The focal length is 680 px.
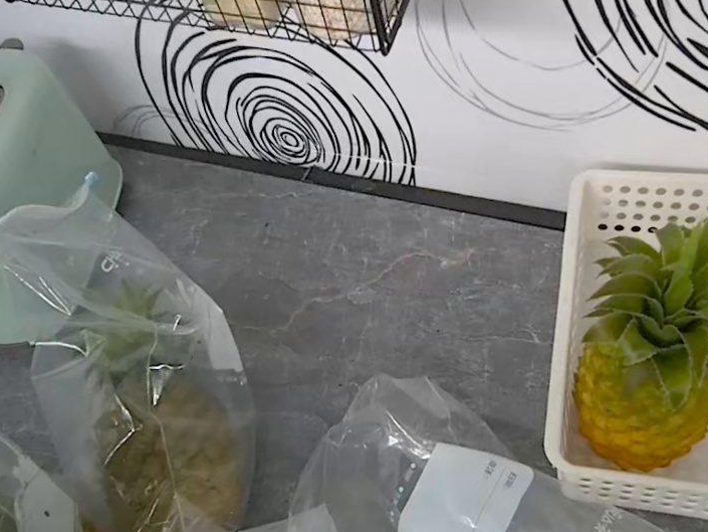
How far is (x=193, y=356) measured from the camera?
519mm

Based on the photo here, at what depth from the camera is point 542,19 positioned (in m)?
0.534

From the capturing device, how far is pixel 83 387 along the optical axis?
514 millimetres

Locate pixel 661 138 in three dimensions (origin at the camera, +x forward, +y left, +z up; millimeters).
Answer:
(566, -267, 101)

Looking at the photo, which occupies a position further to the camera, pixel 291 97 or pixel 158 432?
pixel 291 97

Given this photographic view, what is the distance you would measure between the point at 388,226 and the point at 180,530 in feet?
1.127

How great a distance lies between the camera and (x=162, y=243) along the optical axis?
74.6cm

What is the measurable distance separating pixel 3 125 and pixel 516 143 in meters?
0.458

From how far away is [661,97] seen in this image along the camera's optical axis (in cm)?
53.8

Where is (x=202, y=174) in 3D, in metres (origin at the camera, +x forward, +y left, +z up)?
(0.793, 0.165, 0.092)

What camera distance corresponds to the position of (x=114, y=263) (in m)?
0.493

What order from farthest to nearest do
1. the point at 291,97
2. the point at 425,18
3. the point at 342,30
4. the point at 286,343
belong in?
the point at 291,97 > the point at 286,343 > the point at 425,18 > the point at 342,30

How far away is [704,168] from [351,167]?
365mm

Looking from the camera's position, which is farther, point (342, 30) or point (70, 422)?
point (70, 422)

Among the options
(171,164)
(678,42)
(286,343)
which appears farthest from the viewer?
(171,164)

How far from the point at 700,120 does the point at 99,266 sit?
1.558 ft

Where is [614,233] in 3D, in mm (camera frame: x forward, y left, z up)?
(603, -242, 27)

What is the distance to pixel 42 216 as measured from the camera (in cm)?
47.4

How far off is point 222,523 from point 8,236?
0.735 ft

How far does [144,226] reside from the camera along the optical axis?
30.19 inches

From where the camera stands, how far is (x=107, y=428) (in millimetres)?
502

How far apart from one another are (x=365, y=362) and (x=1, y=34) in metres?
0.565

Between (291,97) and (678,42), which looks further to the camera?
(291,97)
